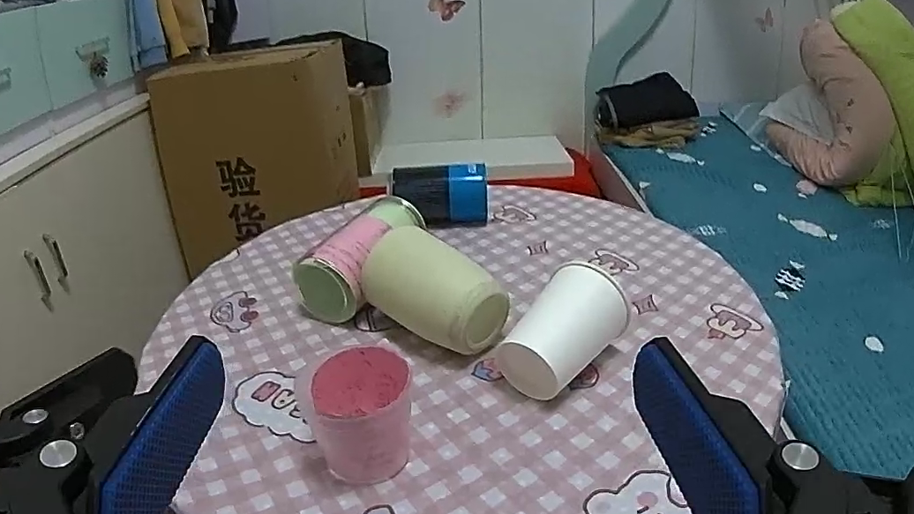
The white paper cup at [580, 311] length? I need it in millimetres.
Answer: Around 105 millimeters.
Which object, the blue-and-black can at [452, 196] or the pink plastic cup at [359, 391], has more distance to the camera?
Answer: The blue-and-black can.
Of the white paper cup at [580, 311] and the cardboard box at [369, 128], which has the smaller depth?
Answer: The white paper cup.
